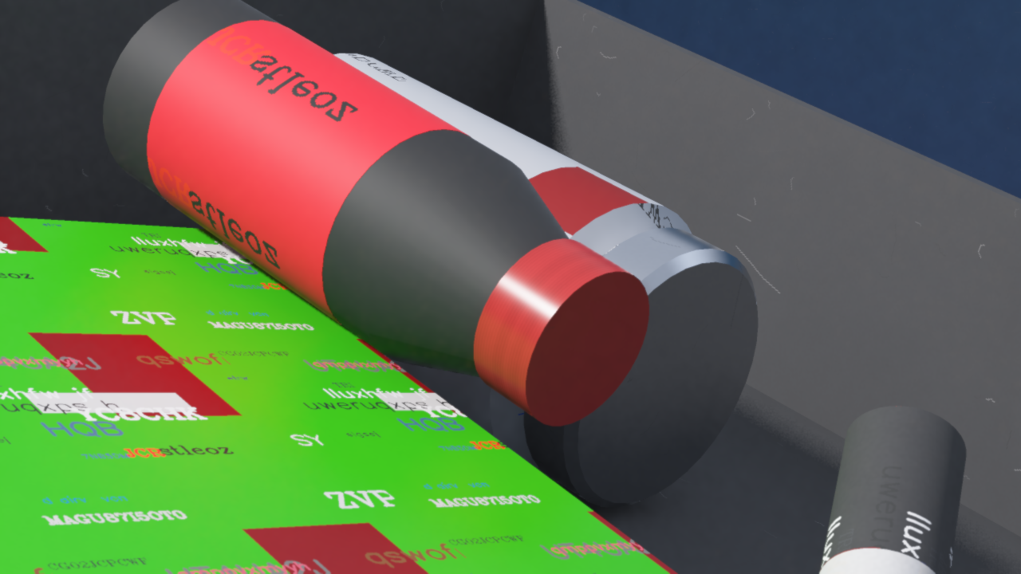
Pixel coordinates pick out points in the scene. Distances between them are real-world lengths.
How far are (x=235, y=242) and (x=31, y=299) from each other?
0.180ft

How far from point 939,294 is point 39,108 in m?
0.22

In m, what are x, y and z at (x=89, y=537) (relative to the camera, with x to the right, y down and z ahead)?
(-0.056, 0.033, 0.290)

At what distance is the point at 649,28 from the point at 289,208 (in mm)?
4058

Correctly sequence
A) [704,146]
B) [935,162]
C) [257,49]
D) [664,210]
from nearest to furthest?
[257,49] → [664,210] → [935,162] → [704,146]

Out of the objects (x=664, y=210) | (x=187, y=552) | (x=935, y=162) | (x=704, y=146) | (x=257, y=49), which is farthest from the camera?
(x=704, y=146)

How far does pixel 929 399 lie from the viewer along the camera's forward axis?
52.8cm

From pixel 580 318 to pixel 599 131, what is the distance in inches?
9.00

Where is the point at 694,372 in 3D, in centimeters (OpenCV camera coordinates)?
(3.7, 1.7, 44.4)

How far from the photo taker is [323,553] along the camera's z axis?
0.31 meters

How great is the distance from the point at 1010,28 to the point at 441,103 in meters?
3.63

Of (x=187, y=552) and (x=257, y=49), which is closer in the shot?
(x=187, y=552)

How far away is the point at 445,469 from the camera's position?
0.35m

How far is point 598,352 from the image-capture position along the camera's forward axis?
379 mm

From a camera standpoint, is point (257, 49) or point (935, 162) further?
point (935, 162)

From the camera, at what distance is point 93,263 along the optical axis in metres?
0.40

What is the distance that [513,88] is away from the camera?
2.014 feet

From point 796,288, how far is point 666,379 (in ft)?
0.41

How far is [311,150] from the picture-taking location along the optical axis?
0.40 metres

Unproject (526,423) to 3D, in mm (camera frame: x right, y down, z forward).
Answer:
(3, 27, 431)

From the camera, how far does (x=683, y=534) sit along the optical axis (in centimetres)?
45.1

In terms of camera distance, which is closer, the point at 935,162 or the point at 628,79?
the point at 935,162

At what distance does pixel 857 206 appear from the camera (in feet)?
1.77
